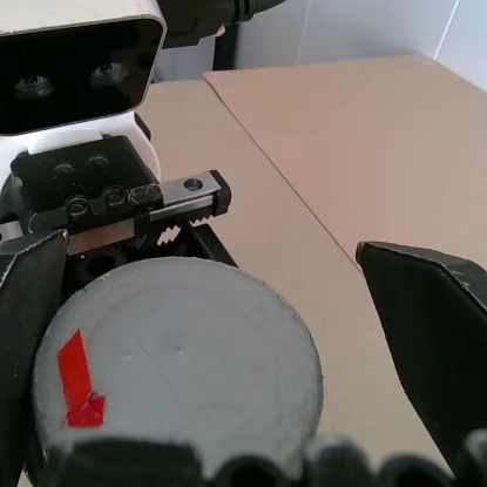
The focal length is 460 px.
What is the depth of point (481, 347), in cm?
6.5
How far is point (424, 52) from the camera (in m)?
0.788
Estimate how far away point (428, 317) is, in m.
0.077
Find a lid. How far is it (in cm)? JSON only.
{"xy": [181, 365], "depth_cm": 7.1}
